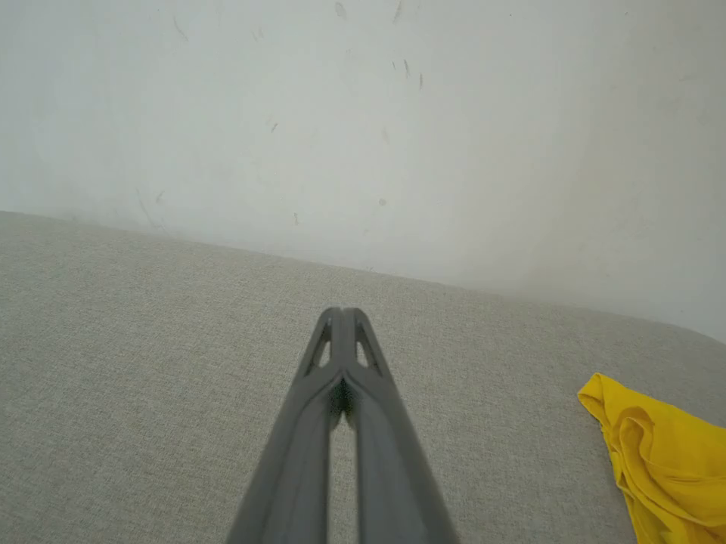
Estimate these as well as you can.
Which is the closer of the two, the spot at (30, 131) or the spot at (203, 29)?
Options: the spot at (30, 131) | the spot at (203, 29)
the spot at (203, 29)
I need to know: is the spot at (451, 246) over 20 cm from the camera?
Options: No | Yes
Yes
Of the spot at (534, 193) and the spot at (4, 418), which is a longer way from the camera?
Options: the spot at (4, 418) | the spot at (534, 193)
the spot at (534, 193)
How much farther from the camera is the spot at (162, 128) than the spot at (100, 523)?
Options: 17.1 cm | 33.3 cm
33.3 cm
